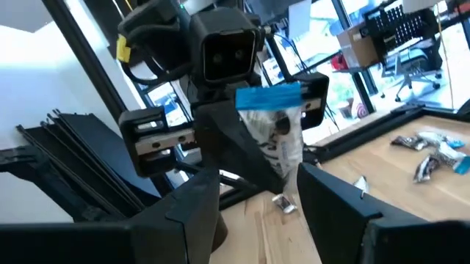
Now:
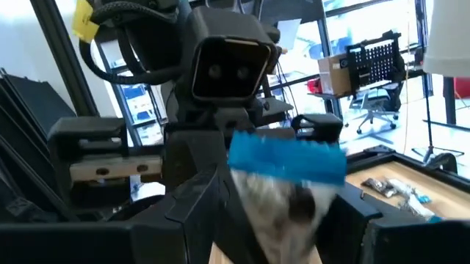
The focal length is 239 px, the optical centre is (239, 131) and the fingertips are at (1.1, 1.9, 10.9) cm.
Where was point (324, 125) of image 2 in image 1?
[313, 81]
